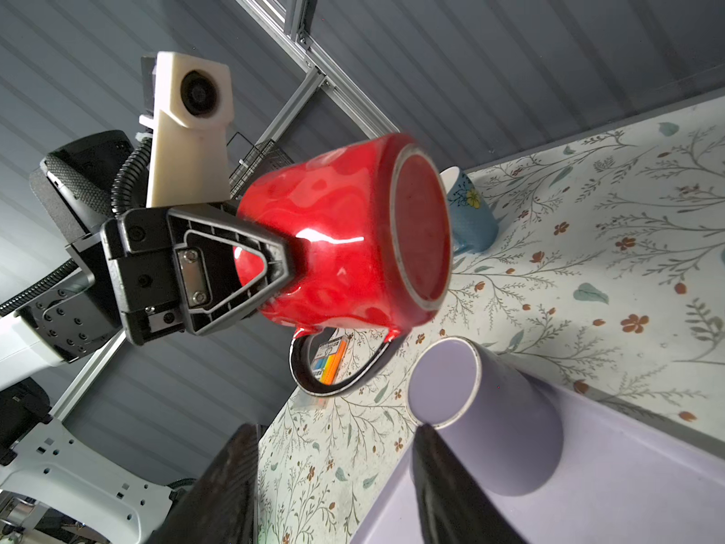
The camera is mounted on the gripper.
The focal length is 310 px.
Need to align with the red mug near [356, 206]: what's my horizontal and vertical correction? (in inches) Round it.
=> Right by 0 in, then up by 2 in
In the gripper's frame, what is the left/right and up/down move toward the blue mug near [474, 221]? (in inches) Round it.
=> Right by 7 in, then down by 2 in
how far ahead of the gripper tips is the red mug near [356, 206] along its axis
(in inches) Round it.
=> 2 in
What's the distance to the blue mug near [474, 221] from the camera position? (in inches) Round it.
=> 16 in
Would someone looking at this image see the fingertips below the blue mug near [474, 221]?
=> Yes
